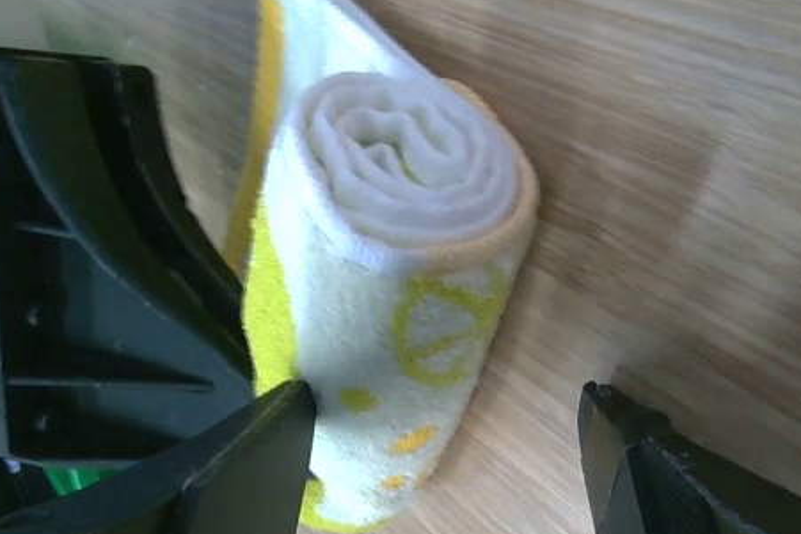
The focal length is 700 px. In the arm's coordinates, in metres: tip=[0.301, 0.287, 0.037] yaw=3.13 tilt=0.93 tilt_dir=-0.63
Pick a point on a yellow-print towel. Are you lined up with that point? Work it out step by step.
Yellow-print towel: at (393, 204)
Spot straight below the gripper: (444, 402)
Offset right in the picture ≈ 0.010 m, ignoring height (the point only appears left of the landing spot because of the viewpoint)
Offset up in the picture ≈ 0.047 m
Picture right, in the arm's axes = (cos(yaw), sin(yaw)) = (cos(3.13), sin(3.13)) = (-1.000, 0.012)
Picture up, in the arm's axes = (-sin(yaw), cos(yaw)) = (-0.012, -1.000)
Move = offset right × picture right + offset up × picture up = 0.010 × (-1.000, 0.012) + 0.047 × (-0.012, -1.000) = (-0.011, -0.047) m
New position = tip + move = (0.301, 0.287) + (-0.011, -0.047) = (0.290, 0.240) m
Distance to move = √((-0.011)² + (-0.047)²) = 0.048 m
Lined up (within 0.02 m)? 0.048 ≥ 0.02, so no
